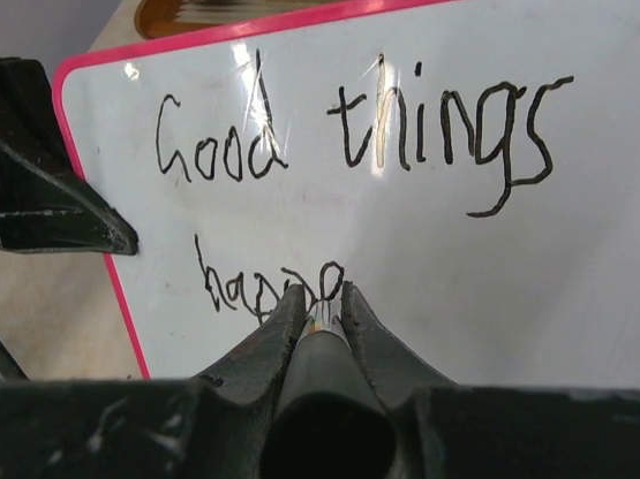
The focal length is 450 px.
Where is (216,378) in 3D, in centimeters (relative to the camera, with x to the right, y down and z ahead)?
(-1.8, 2.4, 8.1)

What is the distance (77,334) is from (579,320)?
0.449 metres

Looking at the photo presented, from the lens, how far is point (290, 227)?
0.663 feet

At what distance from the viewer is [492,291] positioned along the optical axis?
169 mm

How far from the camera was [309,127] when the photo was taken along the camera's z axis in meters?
0.179

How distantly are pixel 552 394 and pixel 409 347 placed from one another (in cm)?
16.4

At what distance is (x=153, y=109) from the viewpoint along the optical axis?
0.215 metres

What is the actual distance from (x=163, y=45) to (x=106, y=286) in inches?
12.73

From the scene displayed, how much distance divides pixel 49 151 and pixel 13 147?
0.062ft

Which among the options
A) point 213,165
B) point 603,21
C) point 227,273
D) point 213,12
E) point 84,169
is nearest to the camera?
point 603,21

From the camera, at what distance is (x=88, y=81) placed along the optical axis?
0.746 ft

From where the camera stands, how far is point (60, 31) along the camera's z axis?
2.107 feet

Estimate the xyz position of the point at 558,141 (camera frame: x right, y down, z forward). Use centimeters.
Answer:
(7.6, -3.1, 13.9)

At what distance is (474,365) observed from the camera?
0.604ft

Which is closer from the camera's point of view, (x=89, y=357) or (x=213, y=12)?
(x=89, y=357)

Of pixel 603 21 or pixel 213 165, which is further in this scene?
pixel 213 165

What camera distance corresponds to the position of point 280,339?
0.103 m

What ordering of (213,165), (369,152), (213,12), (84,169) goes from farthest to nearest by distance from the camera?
(213,12)
(84,169)
(213,165)
(369,152)

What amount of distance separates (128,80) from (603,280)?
0.218 metres

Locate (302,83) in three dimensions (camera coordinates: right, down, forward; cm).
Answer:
(-0.7, -6.0, 17.4)

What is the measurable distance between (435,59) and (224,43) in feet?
0.287

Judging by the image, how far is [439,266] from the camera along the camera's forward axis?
0.575 ft
